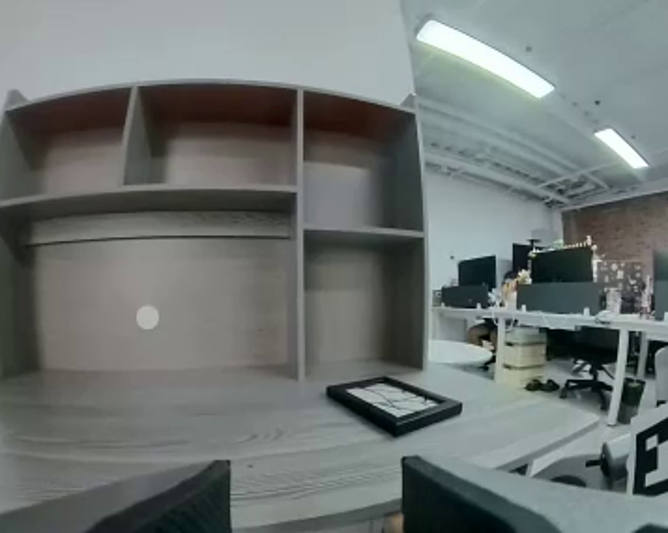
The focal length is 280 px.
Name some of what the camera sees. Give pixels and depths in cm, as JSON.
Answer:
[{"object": "desk", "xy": [94, 432], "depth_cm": 21.2}]

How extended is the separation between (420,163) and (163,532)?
64.9 cm

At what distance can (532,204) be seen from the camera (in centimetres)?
450.8

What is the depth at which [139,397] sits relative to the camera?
1.091 ft

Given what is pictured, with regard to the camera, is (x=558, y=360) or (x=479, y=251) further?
(x=479, y=251)

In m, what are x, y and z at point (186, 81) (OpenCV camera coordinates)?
(-0.260, -0.352, 0.455)

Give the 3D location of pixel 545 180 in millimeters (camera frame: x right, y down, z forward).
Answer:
(3335, -1494, 4009)

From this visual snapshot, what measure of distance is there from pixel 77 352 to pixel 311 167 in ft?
2.140

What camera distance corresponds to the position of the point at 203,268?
549mm

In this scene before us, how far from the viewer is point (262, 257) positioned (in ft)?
1.937

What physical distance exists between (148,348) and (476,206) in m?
4.547

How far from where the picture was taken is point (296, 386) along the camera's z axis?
0.422m

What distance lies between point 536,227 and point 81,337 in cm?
576.5

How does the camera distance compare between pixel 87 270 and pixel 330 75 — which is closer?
pixel 87 270

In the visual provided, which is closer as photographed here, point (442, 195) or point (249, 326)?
point (249, 326)

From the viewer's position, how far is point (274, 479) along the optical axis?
17.6 centimetres

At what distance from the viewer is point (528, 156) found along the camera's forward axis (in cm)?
329.2

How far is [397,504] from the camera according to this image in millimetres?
155
